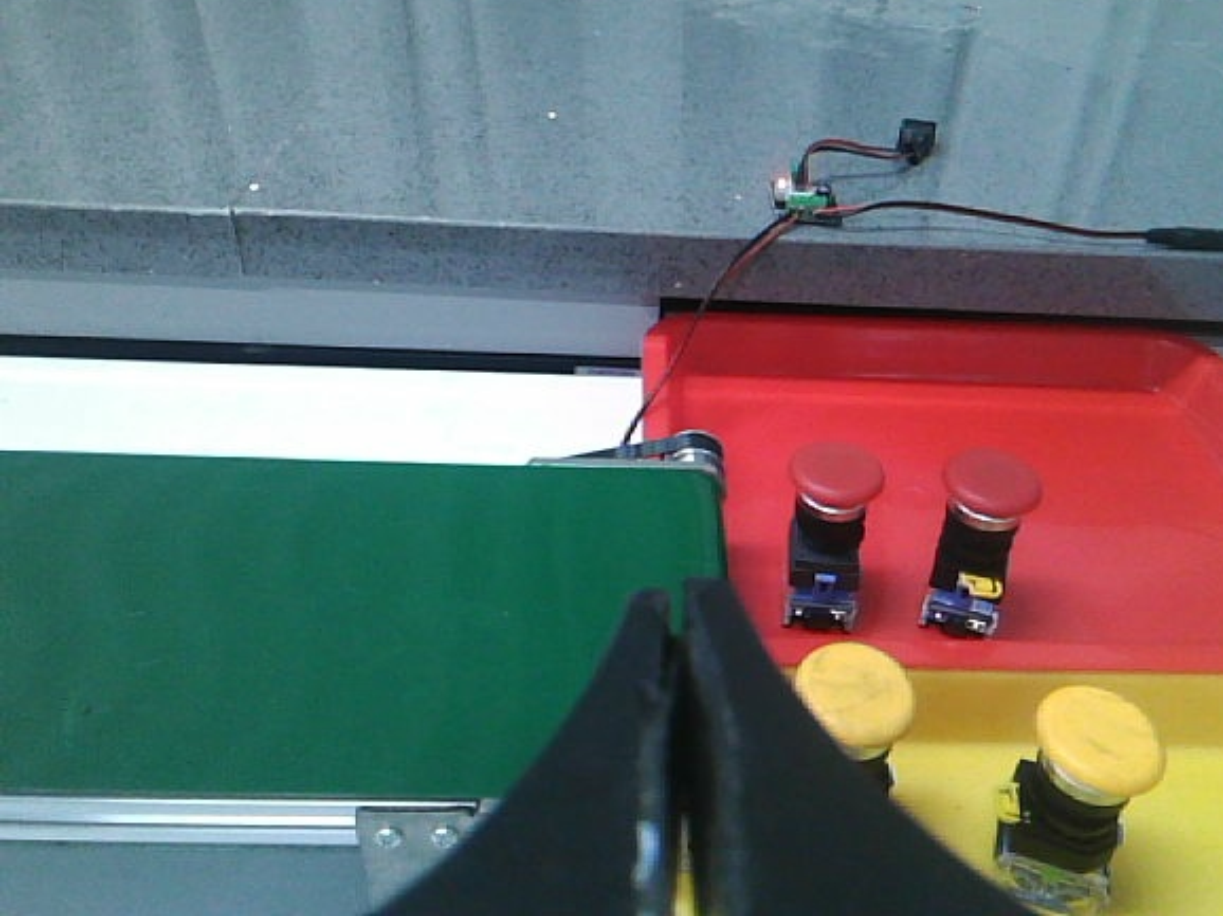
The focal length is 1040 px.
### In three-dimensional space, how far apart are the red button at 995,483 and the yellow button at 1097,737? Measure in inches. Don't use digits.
Five inches.

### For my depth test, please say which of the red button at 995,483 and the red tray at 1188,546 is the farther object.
The red tray.

